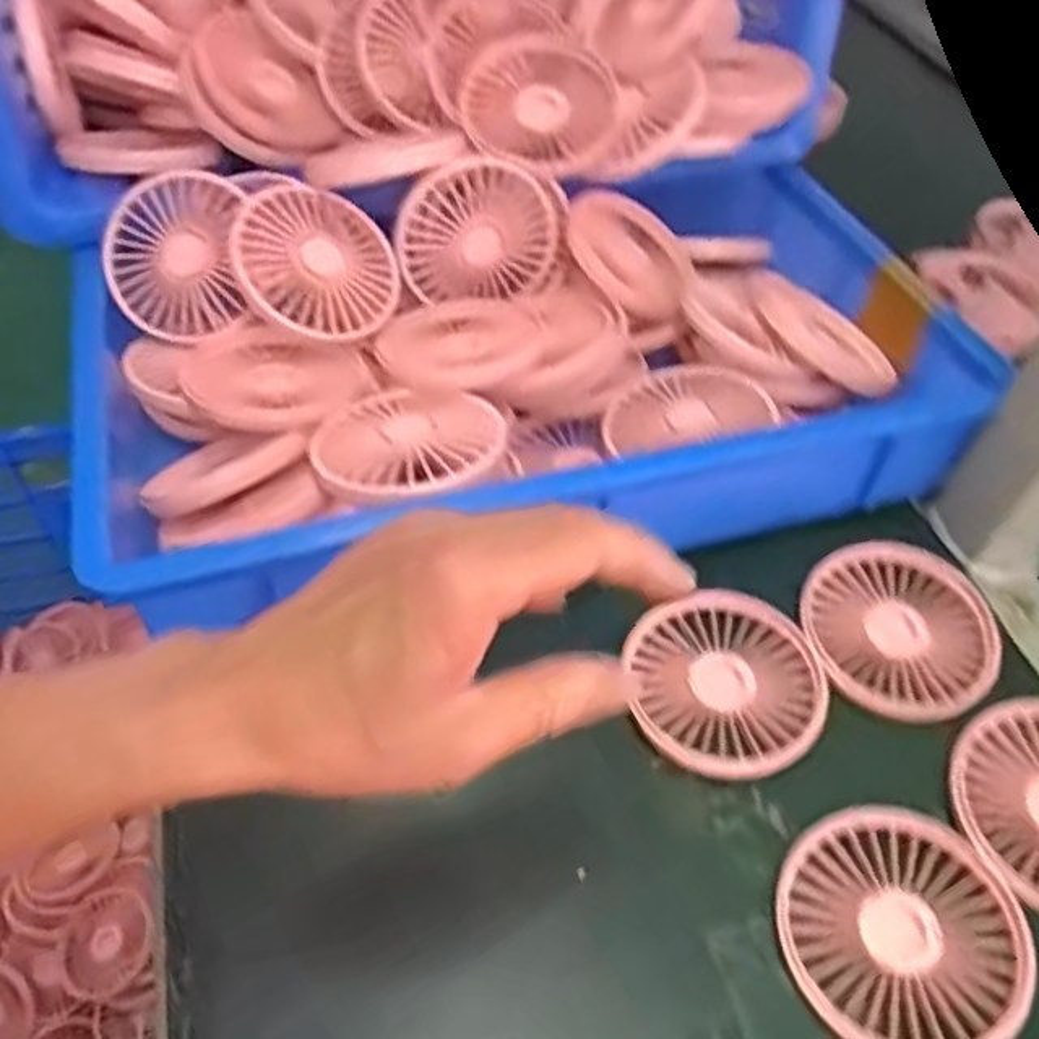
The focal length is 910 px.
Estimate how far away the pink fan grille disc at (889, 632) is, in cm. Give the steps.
Edge pixels: (802, 630), (999, 630)
Real size ≈ 9.4 cm
Apparent size = 999 − 802 = 197 px
Depth = focal length × real size / apparent size = 910 × 9.4 / 197 = 43.4 cm
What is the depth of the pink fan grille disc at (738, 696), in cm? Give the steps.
Edge pixels: (624, 669), (823, 670)
Real size ≈ 8.9 cm
Apparent size = √((823 − 624)² + (670 − 669)²) = 199 px
Depth = focal length × real size / apparent size = 910 × 8.9 / 199 = 40.7 cm
